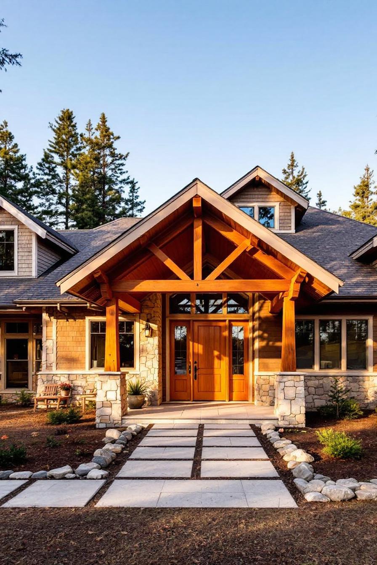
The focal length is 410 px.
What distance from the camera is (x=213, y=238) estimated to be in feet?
31.2

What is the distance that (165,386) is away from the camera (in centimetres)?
1078

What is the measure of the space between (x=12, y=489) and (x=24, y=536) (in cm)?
137

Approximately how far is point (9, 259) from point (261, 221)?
25.7 feet

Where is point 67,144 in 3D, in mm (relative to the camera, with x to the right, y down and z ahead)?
(-9046, -10268, 30453)

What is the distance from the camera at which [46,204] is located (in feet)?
93.7

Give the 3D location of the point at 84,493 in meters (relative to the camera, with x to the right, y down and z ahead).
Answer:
(-1.19, 2.42, 4.68)

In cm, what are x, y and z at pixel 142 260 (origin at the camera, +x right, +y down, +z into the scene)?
(-94, -45, 823)

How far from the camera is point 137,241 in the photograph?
7711 mm

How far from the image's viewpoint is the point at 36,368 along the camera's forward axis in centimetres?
1169

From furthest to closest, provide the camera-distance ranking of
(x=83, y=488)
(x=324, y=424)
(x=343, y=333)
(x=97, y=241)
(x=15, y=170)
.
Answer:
(x=15, y=170)
(x=97, y=241)
(x=343, y=333)
(x=324, y=424)
(x=83, y=488)

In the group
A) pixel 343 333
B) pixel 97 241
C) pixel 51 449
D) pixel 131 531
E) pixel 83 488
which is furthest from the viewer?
pixel 97 241

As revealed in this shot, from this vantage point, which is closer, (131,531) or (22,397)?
(131,531)

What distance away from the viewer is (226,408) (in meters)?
9.56

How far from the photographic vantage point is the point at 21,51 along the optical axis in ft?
28.0

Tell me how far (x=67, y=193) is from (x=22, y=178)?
330 centimetres

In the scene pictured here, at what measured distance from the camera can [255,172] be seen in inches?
475

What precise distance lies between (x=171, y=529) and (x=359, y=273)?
8.87 meters

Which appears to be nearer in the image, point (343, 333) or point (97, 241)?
point (343, 333)

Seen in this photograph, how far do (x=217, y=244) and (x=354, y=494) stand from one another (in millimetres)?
6335

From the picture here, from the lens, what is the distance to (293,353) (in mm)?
8031

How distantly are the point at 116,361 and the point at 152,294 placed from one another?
8.91 feet
